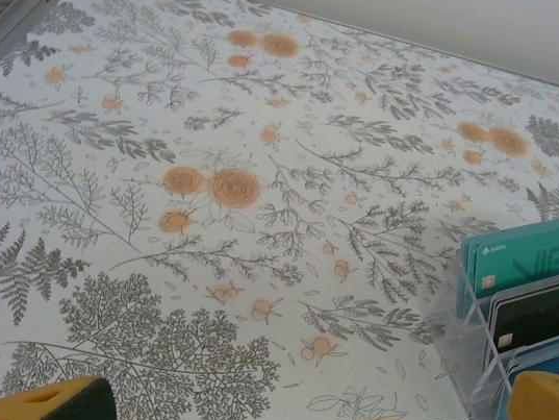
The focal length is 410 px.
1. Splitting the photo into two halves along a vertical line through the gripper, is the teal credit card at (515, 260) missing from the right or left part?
Left
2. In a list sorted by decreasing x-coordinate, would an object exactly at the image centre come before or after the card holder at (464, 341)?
After
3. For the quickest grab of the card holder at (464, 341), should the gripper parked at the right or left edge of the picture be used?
Right
